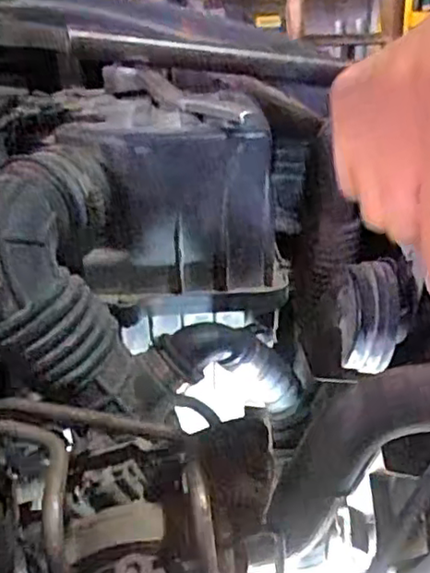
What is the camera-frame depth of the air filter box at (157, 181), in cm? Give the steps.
Opposite edges: (54, 137), (271, 137)
Actual size across the line of sight ≈ 18.4 cm
Size in the image = 271 − 54 = 217 px
Focal length ≈ 640 px
Distance from the camera = focal length × actual size ÷ size in the image = 640 × 18.4 ÷ 217 = 54.3 cm
